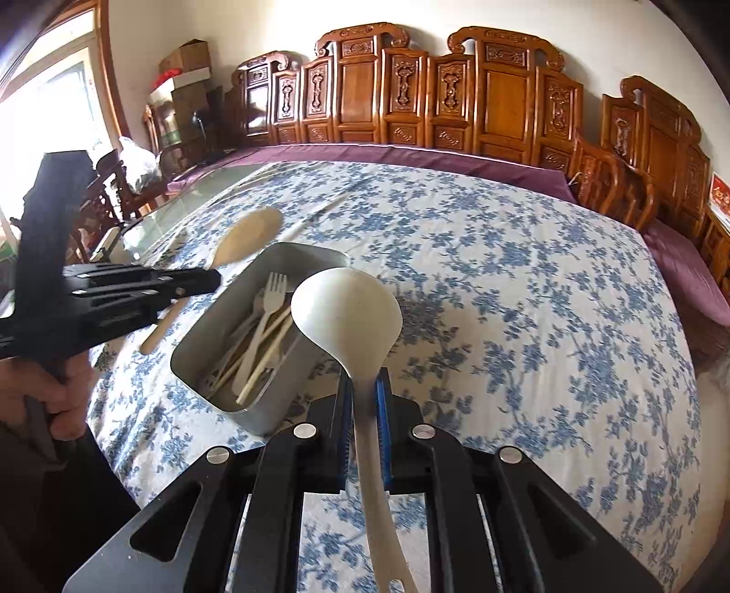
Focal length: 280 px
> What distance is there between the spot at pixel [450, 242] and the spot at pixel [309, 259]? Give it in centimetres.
20.9 centimetres
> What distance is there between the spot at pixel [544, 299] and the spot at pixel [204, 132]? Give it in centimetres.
195.0 centimetres
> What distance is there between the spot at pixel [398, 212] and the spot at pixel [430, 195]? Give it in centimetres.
9.6 centimetres
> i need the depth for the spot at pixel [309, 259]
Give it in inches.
13.5 inches
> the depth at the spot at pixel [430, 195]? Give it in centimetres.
51.3 centimetres
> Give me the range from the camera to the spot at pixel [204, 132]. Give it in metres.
1.323 metres
